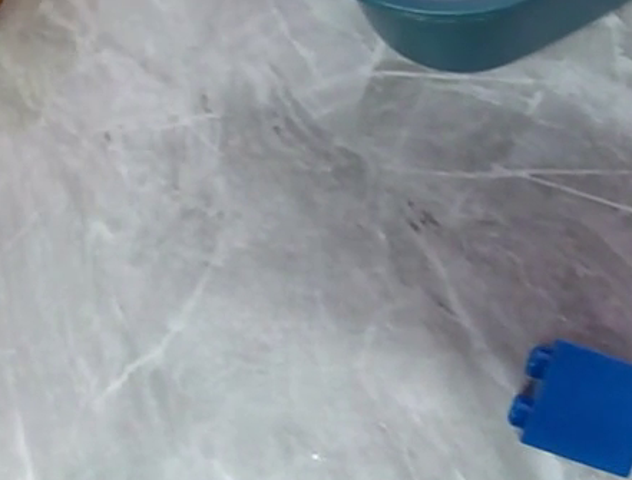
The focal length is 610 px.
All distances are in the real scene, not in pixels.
### How much is the distance from point column 275, row 73 to point column 357, row 446? Roughly is fine.
roughly 15 cm

### closer one? point column 604, row 235 / point column 275, row 73
Point column 604, row 235 is closest.

### What is the depth value of point column 178, row 274? Roughly is fine.
Maybe 24 cm.

### What's the camera depth reading for point column 390, row 197? Roughly is fine.
Roughly 22 cm from the viewpoint.

### how far away is point column 178, row 274 from point column 390, row 197
Roughly is fine.
Looks like 9 cm.

### is point column 314, row 185 behind point column 545, row 456 depth-wise
Write 1 for yes and 0 for no.
1

### i need the depth for point column 357, row 446
Roughly is fine.
I'd estimate 20 cm.

